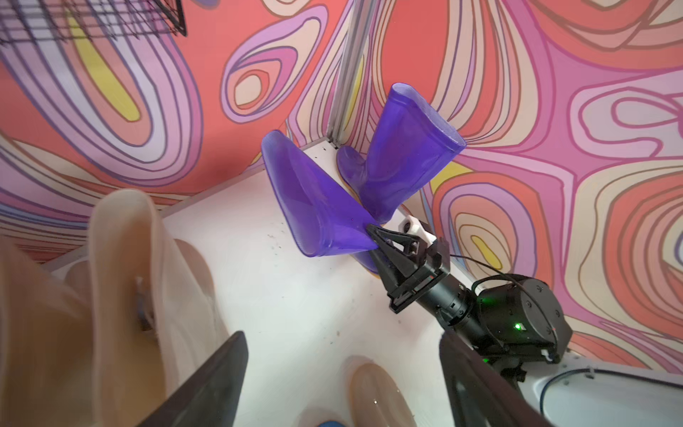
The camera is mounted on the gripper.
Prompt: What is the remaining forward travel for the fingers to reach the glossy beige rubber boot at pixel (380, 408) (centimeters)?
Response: About 12.7 centimeters

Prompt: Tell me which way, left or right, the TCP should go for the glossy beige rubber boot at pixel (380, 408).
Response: Right

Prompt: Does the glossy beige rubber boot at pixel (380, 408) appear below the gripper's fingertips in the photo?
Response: Yes

